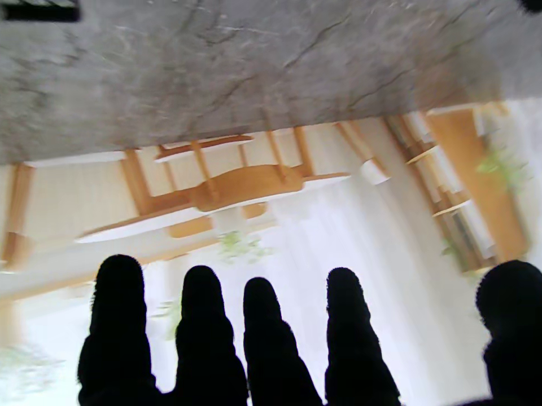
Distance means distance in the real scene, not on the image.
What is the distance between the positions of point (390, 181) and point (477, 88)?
27.5 centimetres

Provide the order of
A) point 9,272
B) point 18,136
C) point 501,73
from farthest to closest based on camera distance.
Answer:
point 501,73 → point 9,272 → point 18,136

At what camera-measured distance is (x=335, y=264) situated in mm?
457

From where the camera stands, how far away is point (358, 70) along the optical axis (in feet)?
1.307

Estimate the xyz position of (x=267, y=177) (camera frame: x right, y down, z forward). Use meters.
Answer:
(-0.005, -0.040, 0.491)

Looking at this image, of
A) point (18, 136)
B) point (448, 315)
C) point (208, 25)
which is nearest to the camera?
point (208, 25)

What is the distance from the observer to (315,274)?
44.3 cm

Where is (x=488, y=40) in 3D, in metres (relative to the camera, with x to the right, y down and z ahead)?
(0.297, -0.222, 0.397)

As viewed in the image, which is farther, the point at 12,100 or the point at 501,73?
the point at 501,73

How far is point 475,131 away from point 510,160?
0.356 ft

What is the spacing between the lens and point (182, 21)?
0.251m

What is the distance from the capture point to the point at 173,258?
0.426 meters

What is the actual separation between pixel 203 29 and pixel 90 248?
315 millimetres

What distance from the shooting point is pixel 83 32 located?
0.791ft

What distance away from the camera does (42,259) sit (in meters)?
0.406

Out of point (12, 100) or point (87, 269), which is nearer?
point (12, 100)

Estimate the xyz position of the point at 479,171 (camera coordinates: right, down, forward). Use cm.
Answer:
(44.4, -6.7, 62.5)

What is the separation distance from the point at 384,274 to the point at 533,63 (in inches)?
18.86

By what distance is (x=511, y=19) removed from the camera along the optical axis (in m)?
0.359

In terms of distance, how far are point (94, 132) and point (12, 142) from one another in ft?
0.282

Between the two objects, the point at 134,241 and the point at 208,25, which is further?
the point at 134,241

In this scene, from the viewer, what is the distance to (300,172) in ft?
1.672

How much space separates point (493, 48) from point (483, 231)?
1.037 ft
